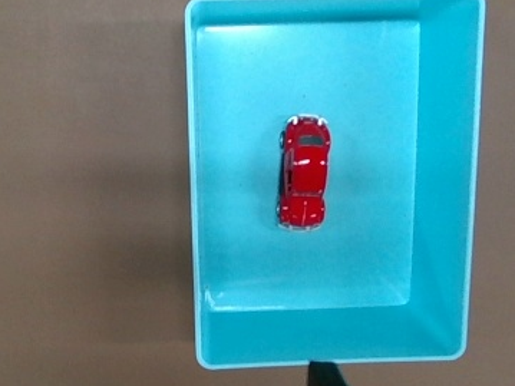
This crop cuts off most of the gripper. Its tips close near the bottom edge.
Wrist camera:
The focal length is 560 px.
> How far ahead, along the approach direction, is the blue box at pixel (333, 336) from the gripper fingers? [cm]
34.8
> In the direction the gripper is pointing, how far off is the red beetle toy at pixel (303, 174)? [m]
0.358
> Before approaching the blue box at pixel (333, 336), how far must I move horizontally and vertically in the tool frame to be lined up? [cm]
right: 15.5 and down: 13.7
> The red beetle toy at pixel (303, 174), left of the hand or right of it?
right
